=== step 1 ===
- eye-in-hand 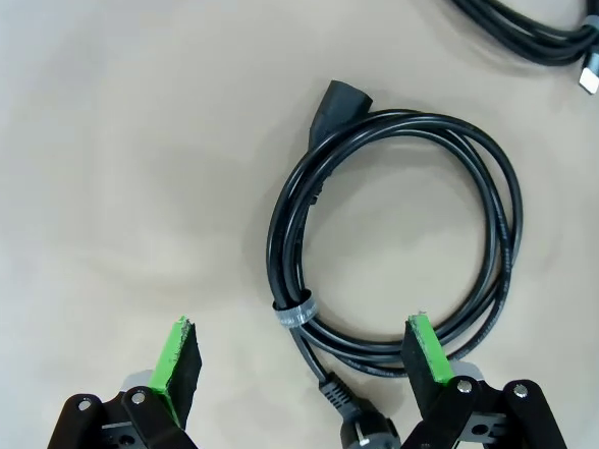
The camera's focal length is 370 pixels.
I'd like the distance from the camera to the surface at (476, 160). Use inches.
Around 7.1 inches.

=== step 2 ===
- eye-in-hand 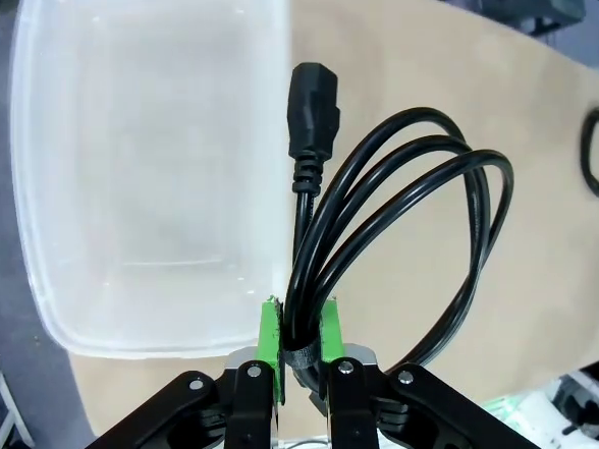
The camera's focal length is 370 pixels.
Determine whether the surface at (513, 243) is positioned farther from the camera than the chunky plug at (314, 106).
Yes.

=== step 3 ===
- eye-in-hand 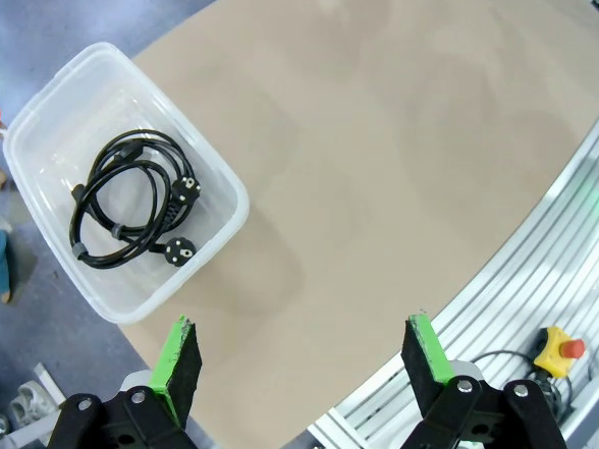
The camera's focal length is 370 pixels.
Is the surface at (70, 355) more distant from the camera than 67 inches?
No.

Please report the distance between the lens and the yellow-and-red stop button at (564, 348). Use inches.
Around 20.8 inches.

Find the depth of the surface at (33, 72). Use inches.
Around 59.3 inches.

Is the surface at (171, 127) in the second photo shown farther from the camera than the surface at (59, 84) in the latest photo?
No.

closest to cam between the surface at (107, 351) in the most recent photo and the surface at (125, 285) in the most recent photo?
The surface at (125, 285) in the most recent photo.

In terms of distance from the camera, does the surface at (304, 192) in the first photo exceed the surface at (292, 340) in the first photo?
No.

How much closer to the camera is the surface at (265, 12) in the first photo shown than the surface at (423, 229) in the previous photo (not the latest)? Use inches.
10.5 inches.

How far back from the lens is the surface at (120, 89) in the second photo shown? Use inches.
Around 12.7 inches.

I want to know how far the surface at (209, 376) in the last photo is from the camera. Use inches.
Around 17.6 inches.

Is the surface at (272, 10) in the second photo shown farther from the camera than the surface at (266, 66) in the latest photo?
No.

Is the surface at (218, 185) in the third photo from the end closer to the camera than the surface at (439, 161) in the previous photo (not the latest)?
Yes.

